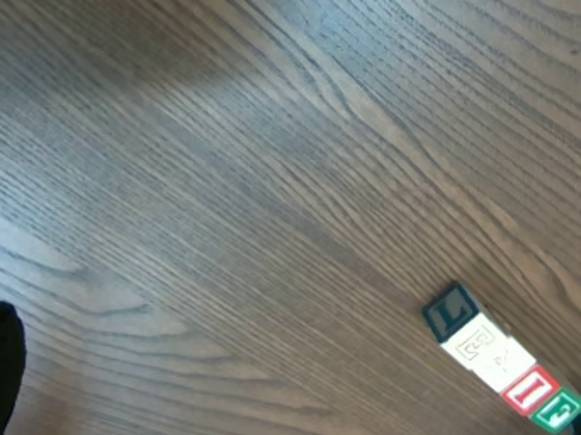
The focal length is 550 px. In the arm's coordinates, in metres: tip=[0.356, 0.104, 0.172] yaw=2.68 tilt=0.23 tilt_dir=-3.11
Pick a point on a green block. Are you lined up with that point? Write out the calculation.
Green block: pixel (564, 408)
Going straight down, the gripper lands at: (226, 84)
Offset right in the image ~ 0.199 m
Offset up in the image ~ -0.210 m
Image right, in the arm's axes = (cos(yaw), sin(yaw)) = (cos(2.68), sin(2.68)) = (-0.895, 0.445)
Image up, in the arm's axes = (-sin(yaw), cos(yaw)) = (-0.445, -0.895)
Move = offset right * image right + offset up * image up = 0.199 * (-0.895, 0.445) + (-0.210) * (-0.445, -0.895) = (-0.085, 0.277) m
Target = tip + move = (0.356, 0.104) + (-0.085, 0.277) = (0.271, 0.381) m
Length of the move = sqrt((-0.085)**2 + 0.277**2) = 0.290 m
Lined up (within 0.02 m)? 0.290 >= 0.02, so no
